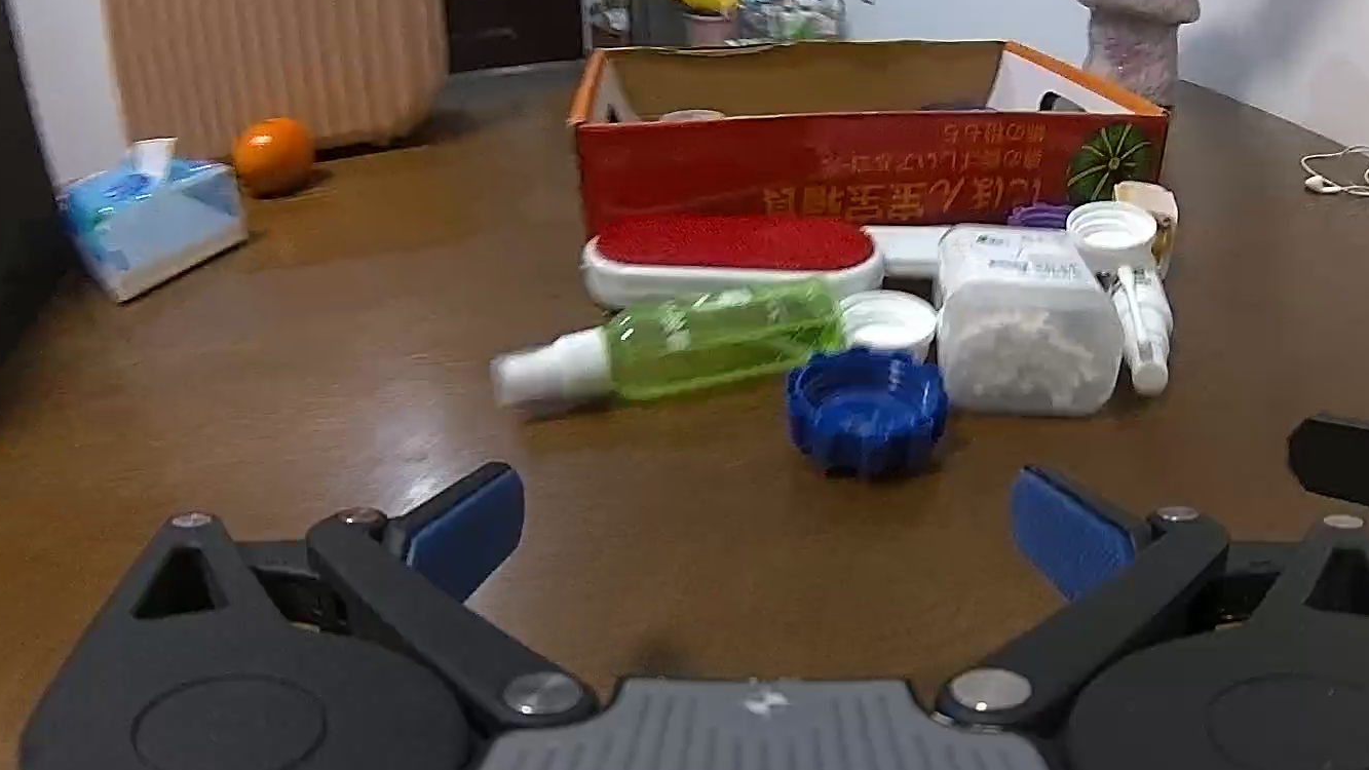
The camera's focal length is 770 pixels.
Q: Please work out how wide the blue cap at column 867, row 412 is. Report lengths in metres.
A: 0.051 metres
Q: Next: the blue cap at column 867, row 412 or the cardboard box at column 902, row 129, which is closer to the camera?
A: the blue cap
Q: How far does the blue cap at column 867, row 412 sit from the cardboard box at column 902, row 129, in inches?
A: 6.9 inches
